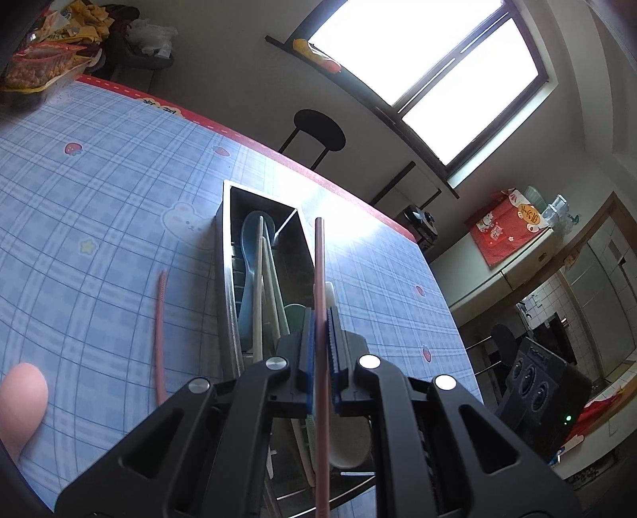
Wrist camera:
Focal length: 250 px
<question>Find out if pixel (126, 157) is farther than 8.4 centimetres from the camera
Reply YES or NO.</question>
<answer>YES</answer>
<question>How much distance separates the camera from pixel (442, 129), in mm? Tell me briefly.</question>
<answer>Relative to the camera, pixel (442, 129) sits at a depth of 1293 millimetres.</answer>
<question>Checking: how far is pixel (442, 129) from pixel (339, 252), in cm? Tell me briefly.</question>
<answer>The distance from pixel (442, 129) to pixel (339, 252) is 146.2 centimetres.</answer>
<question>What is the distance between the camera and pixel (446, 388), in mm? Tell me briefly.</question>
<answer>The distance from the camera to pixel (446, 388) is 62 millimetres.</answer>
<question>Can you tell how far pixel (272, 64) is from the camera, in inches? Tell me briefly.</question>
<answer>Along the camera's viewing axis, pixel (272, 64) is 31.5 inches out.</answer>
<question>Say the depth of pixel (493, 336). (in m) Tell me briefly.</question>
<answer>In camera coordinates, pixel (493, 336) has a depth of 1.029 metres.</answer>
